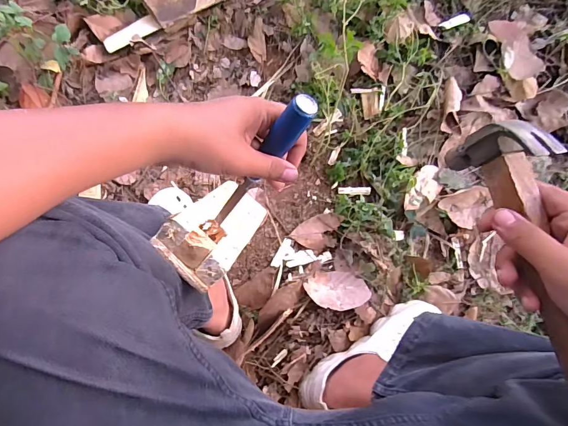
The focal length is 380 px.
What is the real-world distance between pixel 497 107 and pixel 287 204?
0.448 metres

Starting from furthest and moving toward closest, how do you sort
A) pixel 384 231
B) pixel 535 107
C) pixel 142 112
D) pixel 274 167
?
pixel 535 107 > pixel 384 231 > pixel 274 167 > pixel 142 112

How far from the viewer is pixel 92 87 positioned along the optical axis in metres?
0.681

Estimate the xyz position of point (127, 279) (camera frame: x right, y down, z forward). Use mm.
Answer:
(-122, 52, 285)

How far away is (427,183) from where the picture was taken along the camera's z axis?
0.734 meters

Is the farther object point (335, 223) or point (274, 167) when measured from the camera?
point (335, 223)

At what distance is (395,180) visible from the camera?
0.724 metres

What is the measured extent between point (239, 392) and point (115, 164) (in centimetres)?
25.9

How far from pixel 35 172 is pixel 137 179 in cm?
48.7

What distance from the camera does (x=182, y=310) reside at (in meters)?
0.445

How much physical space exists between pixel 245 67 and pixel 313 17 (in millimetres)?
163

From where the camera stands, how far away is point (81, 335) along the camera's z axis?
248 millimetres

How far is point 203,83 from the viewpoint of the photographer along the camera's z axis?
72.6 centimetres

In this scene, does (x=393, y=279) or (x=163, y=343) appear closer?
(x=163, y=343)

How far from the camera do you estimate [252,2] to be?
0.738 meters

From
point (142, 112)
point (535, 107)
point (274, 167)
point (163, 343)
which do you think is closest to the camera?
point (142, 112)

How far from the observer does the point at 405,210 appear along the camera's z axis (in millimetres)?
734

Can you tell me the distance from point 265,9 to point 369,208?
1.414 ft

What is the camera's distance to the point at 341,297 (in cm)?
67.3

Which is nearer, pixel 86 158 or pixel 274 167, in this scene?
pixel 86 158

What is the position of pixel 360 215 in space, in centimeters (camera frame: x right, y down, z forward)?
(13.9, 0.5, 71.6)

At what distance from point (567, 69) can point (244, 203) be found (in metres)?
0.710

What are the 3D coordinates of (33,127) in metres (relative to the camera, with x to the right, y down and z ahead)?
(-0.143, -0.049, 0.204)
